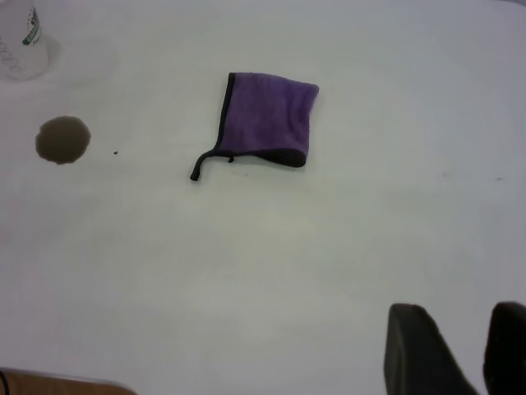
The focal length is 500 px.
(1) Guess how far the stain at pixel 62,138 is from the lens. I need it in inches. Round it. Don't use digits.
Solution: twenty-three inches
(2) What depth would a depth sensor at the camera report for the rag at pixel 267,119? I need it in inches. Round it. Don't use digits.
Solution: twenty-three inches
